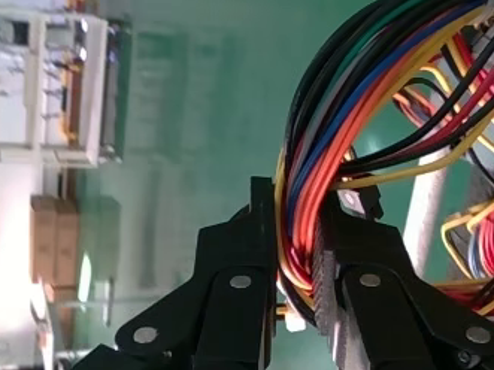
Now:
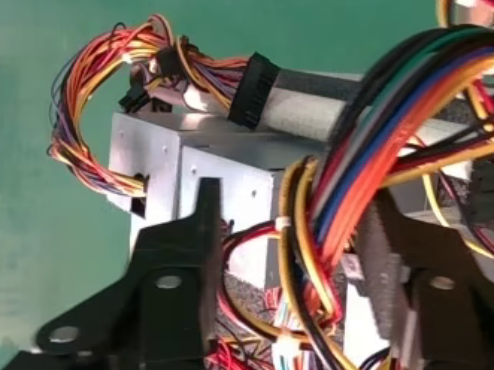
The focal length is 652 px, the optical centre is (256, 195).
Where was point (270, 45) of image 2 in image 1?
out of view
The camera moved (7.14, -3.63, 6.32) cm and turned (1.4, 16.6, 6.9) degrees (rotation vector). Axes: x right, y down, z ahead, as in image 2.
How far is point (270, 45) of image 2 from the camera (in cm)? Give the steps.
In image 1: out of view, so can't triangulate
Depth ≈ 195.5 cm
